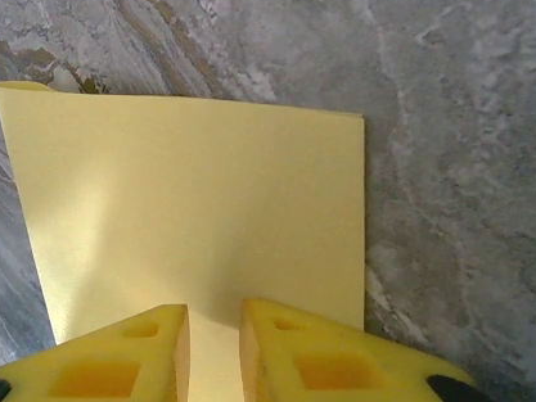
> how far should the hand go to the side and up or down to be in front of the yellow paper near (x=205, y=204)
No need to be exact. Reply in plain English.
Correction is 0 centimeters left and 2 centimeters up.
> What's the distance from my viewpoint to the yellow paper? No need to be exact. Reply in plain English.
Somewhere near 9 centimeters.
